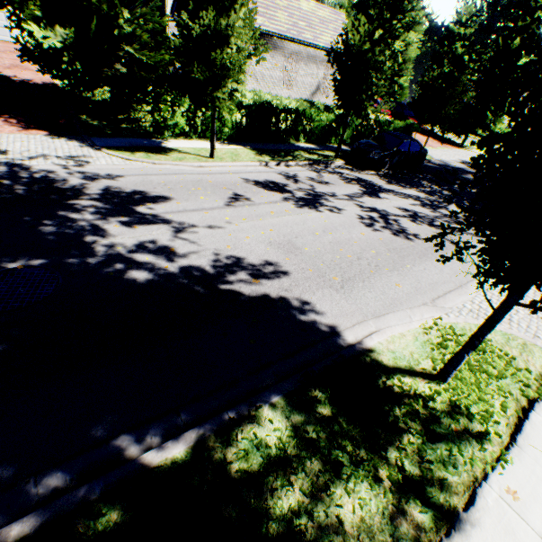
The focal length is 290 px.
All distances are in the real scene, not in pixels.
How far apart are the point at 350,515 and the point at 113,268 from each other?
5.04 m

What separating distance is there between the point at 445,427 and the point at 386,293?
2.81 m

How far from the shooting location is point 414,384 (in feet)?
13.7

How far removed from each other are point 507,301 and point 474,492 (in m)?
2.16

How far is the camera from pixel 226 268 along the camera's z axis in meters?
5.88

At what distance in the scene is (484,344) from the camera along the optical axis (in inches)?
199

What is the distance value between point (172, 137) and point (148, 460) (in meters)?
13.5

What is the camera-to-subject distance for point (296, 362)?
4307 mm

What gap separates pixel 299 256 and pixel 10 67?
19.9 m

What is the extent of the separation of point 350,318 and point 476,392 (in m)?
2.10

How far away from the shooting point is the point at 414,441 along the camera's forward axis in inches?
138

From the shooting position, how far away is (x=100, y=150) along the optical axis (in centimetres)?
1007

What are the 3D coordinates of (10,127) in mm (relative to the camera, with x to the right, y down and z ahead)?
(-9416, -5218, 10443)

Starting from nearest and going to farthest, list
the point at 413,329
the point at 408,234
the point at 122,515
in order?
the point at 122,515 → the point at 413,329 → the point at 408,234

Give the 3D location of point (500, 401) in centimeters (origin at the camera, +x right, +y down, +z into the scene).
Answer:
(336, 190, 420)

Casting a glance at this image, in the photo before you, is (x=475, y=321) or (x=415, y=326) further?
(x=475, y=321)

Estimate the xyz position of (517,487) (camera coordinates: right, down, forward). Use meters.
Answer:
(2.81, 2.47, 3.28)

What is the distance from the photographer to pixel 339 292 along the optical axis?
19.2 feet

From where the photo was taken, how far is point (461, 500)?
3080 millimetres

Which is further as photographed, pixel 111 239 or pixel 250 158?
pixel 250 158

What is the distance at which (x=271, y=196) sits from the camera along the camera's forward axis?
9.48 m

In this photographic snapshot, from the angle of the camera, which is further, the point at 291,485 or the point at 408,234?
the point at 408,234

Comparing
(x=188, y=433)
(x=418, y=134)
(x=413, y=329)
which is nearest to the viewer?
(x=188, y=433)
